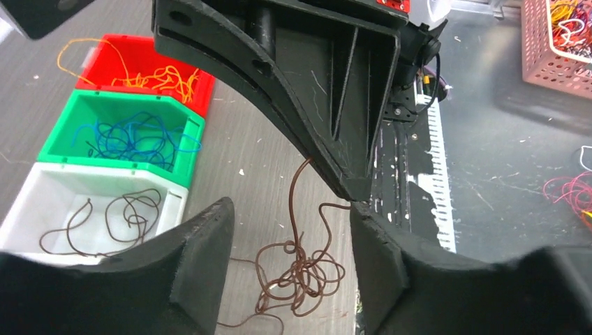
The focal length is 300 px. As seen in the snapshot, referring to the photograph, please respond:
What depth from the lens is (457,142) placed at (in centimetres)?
52.3

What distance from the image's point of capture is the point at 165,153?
0.474 m

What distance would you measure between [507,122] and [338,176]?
560 millimetres

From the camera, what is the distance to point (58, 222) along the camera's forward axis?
410 mm

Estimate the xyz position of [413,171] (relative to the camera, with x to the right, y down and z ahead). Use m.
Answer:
(0.192, 0.003, 0.491)

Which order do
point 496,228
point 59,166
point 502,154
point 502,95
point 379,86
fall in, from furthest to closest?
1. point 502,95
2. point 502,154
3. point 496,228
4. point 59,166
5. point 379,86

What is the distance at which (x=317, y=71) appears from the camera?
0.436 feet

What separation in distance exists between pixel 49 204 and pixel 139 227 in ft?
0.373

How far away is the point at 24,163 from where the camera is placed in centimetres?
45.8

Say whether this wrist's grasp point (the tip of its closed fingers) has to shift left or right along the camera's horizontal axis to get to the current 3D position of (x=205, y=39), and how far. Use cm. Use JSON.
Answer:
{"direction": "left", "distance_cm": 3.1}

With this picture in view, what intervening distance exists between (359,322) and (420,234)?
16.48 inches

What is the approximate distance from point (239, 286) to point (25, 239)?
41.6 cm

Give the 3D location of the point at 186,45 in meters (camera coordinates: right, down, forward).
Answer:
(-0.043, -0.049, 0.119)

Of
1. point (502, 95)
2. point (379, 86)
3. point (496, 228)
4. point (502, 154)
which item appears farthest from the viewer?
point (502, 95)

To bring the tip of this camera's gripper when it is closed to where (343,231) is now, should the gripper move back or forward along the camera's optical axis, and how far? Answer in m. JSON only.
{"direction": "back", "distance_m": 0.049}

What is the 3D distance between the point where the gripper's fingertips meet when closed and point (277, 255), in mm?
288

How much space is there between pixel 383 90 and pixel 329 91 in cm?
2.7

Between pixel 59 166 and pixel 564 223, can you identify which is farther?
pixel 564 223

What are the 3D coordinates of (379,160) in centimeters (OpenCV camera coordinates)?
(13.8, -1.5, 49.9)

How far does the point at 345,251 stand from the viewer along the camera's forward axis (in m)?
0.083

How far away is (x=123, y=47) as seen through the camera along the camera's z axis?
50.0cm

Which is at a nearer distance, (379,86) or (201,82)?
(379,86)

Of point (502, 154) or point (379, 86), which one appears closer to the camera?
point (379, 86)

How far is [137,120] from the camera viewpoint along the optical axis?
468mm

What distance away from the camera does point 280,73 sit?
0.114 m

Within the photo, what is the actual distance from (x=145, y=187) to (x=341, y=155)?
0.341m

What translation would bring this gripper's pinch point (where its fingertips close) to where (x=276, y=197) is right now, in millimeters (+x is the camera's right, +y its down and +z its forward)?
(-26, 25, 308)
